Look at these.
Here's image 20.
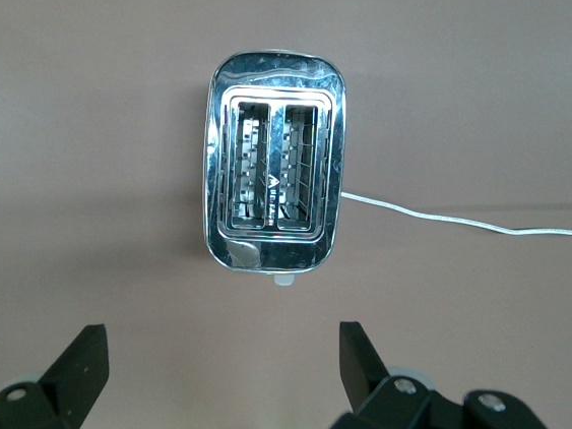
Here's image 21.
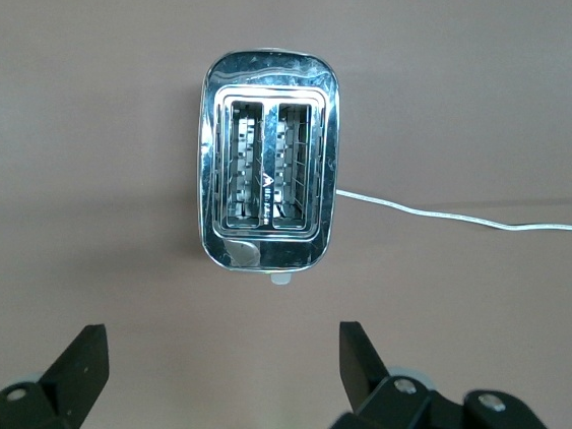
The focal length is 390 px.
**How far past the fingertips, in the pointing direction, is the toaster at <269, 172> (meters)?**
0.284

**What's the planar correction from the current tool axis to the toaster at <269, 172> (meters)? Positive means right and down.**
[0.036, -0.043]

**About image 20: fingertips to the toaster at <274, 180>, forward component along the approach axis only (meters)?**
0.286

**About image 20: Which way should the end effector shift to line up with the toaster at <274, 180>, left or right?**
right

